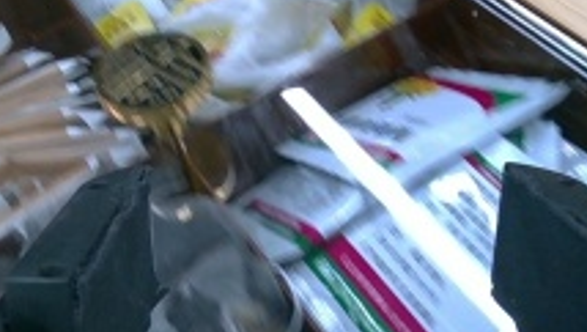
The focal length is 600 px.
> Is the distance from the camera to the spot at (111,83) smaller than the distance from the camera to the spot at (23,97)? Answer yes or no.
Yes.
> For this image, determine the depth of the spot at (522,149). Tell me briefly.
That's 18.7cm.
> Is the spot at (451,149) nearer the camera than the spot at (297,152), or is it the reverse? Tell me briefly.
The spot at (451,149) is closer to the camera.
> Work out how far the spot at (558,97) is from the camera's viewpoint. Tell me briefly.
That's 19.5cm.
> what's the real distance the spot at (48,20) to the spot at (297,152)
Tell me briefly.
It comes to 13.7cm.
